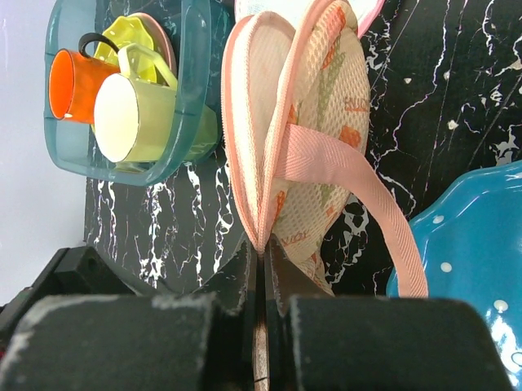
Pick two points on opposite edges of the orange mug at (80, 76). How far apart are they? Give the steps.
Real size ≈ 12.0 cm
Endpoints: (59, 119), (101, 34)
Apparent size = √((101 − 59)² + (119 − 34)²) = 95 px
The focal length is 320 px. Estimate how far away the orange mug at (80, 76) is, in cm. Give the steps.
Distance = focal length × real size ÷ apparent size = 320 × 12.0 ÷ 95 = 40.4 cm
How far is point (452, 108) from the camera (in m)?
0.226
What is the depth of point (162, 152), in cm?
31.0
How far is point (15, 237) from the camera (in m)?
0.593
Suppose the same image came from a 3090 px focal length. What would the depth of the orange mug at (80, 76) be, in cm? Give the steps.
Distance = focal length × real size ÷ apparent size = 3090 × 12.0 ÷ 95 = 390.3 cm
